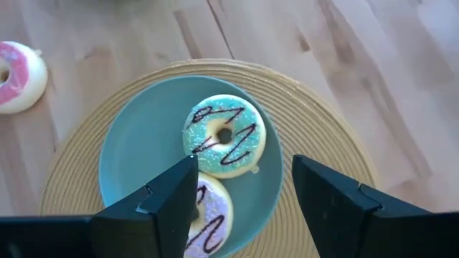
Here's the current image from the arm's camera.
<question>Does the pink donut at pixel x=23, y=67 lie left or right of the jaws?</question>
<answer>left</answer>
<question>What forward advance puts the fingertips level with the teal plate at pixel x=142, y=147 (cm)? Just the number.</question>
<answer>13.3</answer>
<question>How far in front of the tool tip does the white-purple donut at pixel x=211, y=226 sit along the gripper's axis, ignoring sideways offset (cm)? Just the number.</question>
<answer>6.9</answer>
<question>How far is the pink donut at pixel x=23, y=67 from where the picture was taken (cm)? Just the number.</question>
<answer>25.1</answer>
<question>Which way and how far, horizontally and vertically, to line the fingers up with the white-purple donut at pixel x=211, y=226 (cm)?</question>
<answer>left by 2.6; down by 10.0</answer>
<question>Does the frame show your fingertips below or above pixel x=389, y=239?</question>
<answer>above</answer>
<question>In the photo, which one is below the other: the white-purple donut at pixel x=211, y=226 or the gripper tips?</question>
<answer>the white-purple donut at pixel x=211, y=226</answer>
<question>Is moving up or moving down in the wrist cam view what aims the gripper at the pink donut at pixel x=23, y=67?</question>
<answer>up</answer>
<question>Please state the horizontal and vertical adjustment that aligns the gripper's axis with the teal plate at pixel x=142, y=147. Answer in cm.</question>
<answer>left by 10.3; down by 5.1</answer>
